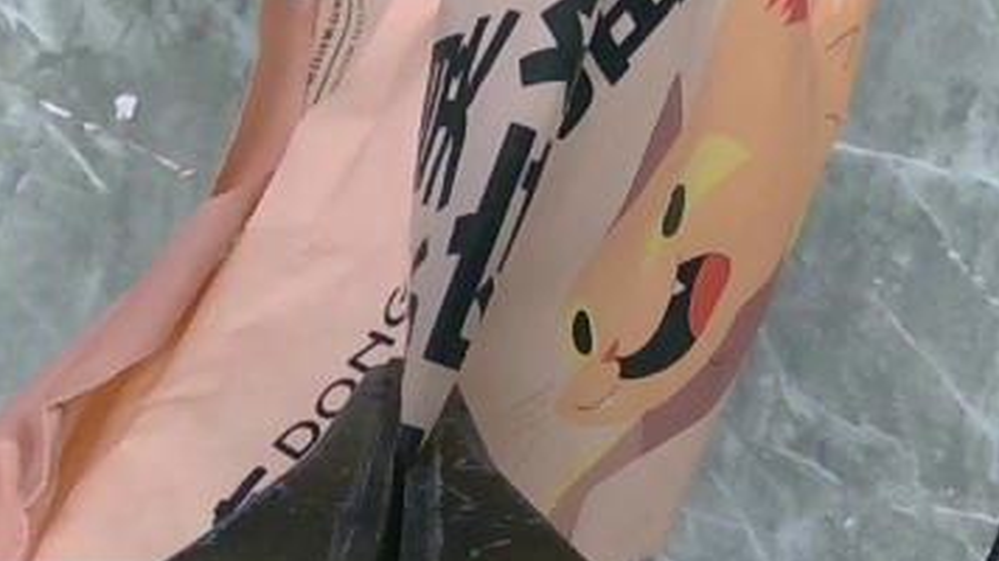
(1) Quick one: is the bag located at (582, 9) leftward of the tool tip? Reply YES or NO.
Solution: NO
(2) Along the viewing direction, how far away is the bag, in cm? Reply in plain English.
Solution: 12.1 centimetres or so.
